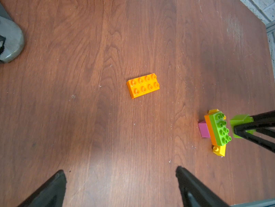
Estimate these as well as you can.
How far is the green toy block at pixel (217, 131) beyond where the jaws currently end, along the gripper axis? Reply in plain English.

Along where the gripper points, the separation between its tips and the green toy block at pixel (217, 131) is 14.4 cm.

How far must the arm move sideways so the gripper is aligned with the green toy block at pixel (217, 131)? Reply in plain English.

The off-center distance of the green toy block at pixel (217, 131) from the gripper centerline is 21.1 cm to the right.

